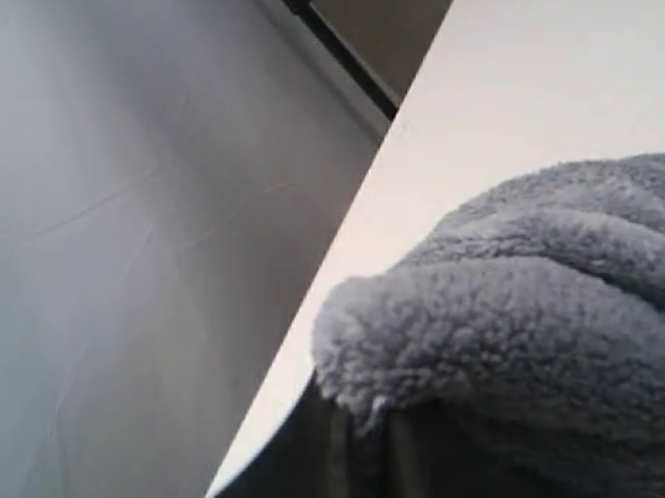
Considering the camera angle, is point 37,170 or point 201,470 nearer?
point 37,170

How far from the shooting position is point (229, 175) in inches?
36.37

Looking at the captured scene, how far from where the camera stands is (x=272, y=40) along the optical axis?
957 mm

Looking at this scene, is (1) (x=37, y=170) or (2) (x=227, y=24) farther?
(2) (x=227, y=24)

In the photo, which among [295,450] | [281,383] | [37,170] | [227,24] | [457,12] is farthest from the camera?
[227,24]

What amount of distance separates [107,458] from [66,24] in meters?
0.486

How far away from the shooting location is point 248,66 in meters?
0.933

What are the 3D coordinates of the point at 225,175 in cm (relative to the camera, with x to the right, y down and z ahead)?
(-13.9, -9.5, 91.9)

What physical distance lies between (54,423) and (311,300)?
45.0 cm

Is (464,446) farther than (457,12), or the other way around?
(457,12)

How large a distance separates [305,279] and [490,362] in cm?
92.1

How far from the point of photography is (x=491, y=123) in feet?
1.446

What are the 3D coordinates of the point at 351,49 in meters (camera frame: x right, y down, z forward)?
(0.026, -0.275, 0.967)

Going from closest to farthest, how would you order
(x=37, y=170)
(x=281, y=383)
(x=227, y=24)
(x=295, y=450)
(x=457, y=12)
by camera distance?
(x=295, y=450) → (x=281, y=383) → (x=457, y=12) → (x=37, y=170) → (x=227, y=24)

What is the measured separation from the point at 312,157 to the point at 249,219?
0.468 feet

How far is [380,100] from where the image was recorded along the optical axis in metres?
1.002

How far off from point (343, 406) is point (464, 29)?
1.536ft

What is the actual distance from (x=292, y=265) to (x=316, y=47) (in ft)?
1.008

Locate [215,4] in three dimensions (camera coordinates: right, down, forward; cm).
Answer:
(-14.7, -30.8, 89.6)

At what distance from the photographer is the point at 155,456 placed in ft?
2.847

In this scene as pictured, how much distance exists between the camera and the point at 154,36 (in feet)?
2.764

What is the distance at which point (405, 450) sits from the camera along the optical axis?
0.084m

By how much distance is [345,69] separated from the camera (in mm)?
960
